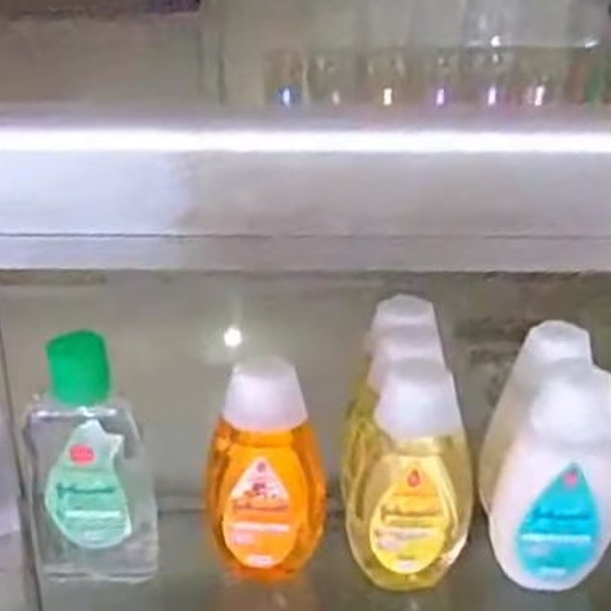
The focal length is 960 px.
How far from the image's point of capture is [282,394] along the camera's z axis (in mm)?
433

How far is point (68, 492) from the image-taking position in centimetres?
43.6

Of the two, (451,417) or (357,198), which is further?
(451,417)

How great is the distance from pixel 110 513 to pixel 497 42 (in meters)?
0.320

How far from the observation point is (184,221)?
0.964 feet

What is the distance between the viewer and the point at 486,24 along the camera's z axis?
52.3 centimetres

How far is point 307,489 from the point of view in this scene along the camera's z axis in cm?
46.9

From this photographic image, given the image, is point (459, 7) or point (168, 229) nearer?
point (168, 229)

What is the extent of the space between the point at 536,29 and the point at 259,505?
292 millimetres

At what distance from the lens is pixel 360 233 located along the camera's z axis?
0.295 meters

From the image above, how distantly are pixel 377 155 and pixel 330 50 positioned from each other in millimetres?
254

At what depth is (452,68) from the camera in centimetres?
53.1

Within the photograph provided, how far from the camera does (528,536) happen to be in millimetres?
457

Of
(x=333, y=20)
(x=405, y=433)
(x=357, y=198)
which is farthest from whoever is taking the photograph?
(x=333, y=20)

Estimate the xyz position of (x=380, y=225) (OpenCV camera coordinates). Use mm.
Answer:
(23, -24, 293)

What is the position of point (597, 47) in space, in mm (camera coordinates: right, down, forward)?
(158, -140, 532)

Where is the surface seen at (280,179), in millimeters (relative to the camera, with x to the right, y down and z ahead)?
(-8, -38, 289)

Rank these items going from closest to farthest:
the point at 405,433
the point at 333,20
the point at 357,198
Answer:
1. the point at 357,198
2. the point at 405,433
3. the point at 333,20

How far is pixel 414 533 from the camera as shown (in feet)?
1.469

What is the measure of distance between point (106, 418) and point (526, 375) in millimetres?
201

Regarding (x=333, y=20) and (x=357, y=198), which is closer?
(x=357, y=198)

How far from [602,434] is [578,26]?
0.739ft

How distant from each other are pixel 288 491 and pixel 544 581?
0.436ft
